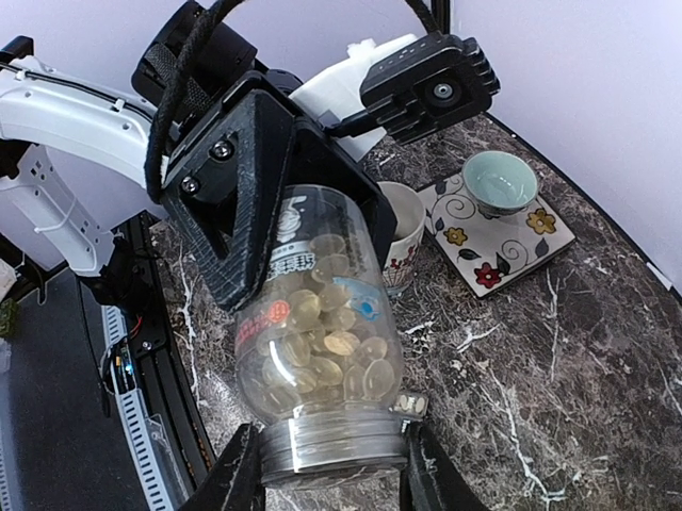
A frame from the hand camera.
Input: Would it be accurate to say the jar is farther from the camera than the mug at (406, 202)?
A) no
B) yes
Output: A
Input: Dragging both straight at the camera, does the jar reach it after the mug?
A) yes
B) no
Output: B
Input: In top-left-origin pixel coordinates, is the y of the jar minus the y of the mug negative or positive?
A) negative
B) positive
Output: B
